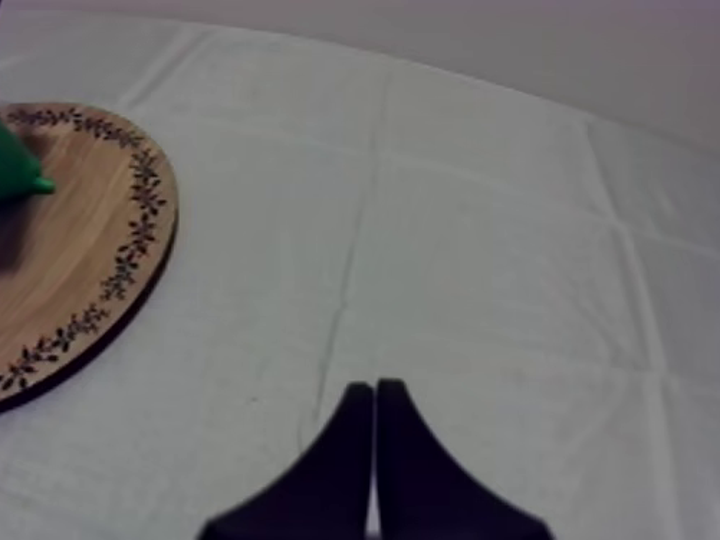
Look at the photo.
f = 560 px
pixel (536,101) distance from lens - 0.59m
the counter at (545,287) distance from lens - 0.39m
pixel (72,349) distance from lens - 0.27m
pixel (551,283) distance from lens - 0.40m
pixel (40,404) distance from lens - 0.26m
